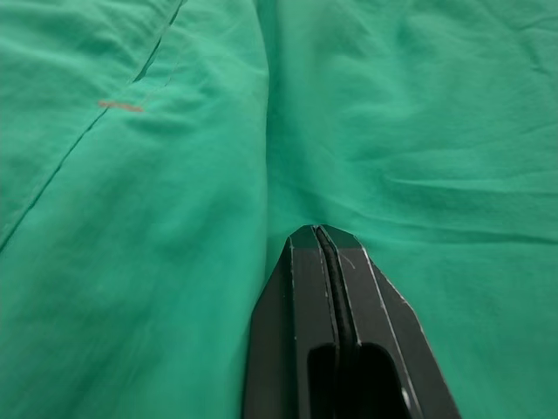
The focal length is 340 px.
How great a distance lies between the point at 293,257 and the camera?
7.1 centimetres

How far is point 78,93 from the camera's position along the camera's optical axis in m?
0.091

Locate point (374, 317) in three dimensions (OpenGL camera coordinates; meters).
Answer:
(0.017, -0.019, -0.061)

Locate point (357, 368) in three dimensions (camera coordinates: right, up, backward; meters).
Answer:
(0.013, -0.027, -0.059)

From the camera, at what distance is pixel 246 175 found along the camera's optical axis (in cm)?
9.0

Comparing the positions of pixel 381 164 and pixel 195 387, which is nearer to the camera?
pixel 195 387

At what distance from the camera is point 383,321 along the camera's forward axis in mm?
61

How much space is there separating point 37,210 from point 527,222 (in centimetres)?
11.8

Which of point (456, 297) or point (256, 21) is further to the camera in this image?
point (256, 21)

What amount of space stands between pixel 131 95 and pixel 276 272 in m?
0.067

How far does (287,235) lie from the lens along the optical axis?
0.095 metres

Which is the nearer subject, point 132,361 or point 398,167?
point 132,361

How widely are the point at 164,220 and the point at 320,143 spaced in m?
0.056

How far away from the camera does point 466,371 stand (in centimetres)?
7.4

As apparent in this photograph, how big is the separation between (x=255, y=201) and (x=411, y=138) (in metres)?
0.058

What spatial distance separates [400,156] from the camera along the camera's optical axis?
10.7cm

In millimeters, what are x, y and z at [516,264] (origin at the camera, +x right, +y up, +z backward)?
(61, -14, -87)

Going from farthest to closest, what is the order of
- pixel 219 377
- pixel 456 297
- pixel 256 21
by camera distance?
pixel 256 21, pixel 456 297, pixel 219 377

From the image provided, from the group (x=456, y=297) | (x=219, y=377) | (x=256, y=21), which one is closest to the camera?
(x=219, y=377)

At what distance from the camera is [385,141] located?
111 mm

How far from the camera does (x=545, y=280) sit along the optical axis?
0.084 m

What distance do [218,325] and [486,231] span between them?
7.5cm

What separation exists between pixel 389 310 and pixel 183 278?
0.042 metres
